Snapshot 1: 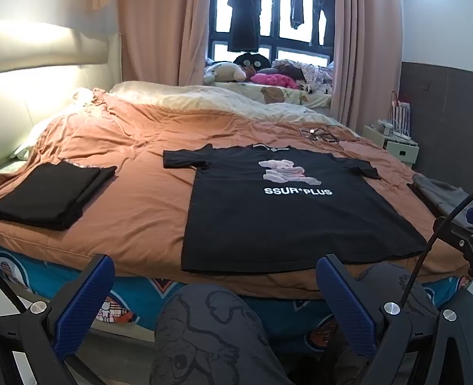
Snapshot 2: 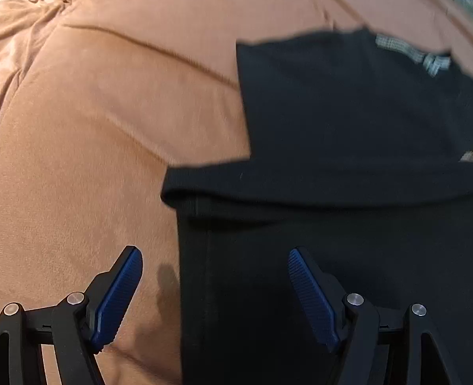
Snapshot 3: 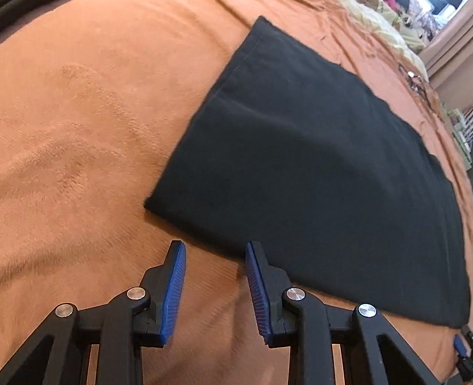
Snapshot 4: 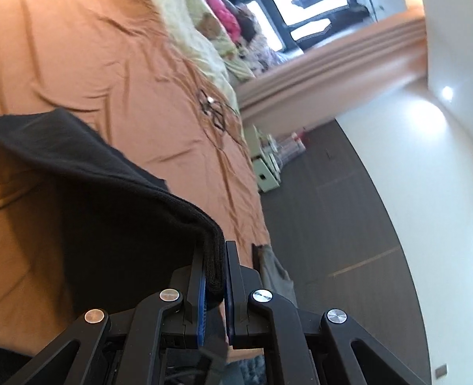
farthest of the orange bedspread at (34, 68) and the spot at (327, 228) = The spot at (327, 228)
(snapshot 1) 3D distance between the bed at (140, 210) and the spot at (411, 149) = 203.8 cm
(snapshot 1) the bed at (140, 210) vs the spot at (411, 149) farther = The spot at (411, 149)
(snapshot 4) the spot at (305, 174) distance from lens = 199.8 cm
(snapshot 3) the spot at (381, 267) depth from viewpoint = 18.8 cm
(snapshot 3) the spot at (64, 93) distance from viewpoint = 12.0 cm
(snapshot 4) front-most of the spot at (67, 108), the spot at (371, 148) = The spot at (67, 108)
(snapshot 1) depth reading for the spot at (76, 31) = 99.7 cm
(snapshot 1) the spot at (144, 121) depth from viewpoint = 115.5 cm
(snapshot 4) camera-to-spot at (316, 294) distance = 152.2 cm
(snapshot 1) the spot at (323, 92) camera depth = 195.6 cm
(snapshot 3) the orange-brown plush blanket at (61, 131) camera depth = 11.1 cm
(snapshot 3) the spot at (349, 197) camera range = 19.8 cm
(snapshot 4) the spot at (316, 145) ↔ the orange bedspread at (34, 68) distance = 211.5 cm
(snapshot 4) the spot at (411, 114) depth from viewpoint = 173.9 cm
